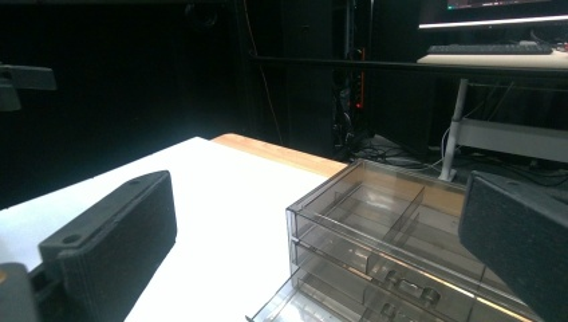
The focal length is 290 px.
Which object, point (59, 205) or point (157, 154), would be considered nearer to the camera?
point (59, 205)

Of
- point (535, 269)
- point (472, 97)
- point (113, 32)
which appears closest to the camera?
point (535, 269)

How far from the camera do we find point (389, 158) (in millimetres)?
2068

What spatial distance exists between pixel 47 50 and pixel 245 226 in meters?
0.814

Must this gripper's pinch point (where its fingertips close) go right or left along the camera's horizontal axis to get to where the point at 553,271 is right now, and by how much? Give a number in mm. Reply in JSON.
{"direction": "right", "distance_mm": 49}

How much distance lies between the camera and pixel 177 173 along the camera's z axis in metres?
0.569

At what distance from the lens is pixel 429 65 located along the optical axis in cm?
102.8

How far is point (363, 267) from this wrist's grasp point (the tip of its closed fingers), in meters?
0.148

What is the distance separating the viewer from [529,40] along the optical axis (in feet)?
4.569

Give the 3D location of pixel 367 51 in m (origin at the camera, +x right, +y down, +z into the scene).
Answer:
(0.601, -0.778, 2.075)

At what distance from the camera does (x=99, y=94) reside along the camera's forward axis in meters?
0.922

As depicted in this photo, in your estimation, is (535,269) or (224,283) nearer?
(535,269)

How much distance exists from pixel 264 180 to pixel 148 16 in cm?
83.7

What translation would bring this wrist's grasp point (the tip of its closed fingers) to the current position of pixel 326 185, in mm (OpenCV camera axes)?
(34, 19, 182)

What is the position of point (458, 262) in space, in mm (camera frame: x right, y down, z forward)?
(150, 87, 247)

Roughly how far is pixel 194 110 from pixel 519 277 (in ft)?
4.177

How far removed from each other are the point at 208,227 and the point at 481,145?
5.366 ft

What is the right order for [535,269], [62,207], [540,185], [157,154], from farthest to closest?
[540,185], [157,154], [62,207], [535,269]

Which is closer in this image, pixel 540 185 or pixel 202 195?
pixel 202 195

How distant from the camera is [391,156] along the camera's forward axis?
2.109 meters

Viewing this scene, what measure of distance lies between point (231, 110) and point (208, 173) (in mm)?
913

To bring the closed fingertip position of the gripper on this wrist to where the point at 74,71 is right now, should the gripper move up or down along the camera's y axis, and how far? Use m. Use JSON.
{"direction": "up", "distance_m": 0.269}

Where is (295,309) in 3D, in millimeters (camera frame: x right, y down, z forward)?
(11, 144, 282)

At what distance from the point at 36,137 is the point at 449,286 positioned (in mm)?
1030

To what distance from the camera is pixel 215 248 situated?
0.369 metres

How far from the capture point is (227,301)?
0.298m

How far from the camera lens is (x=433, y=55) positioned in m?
1.287
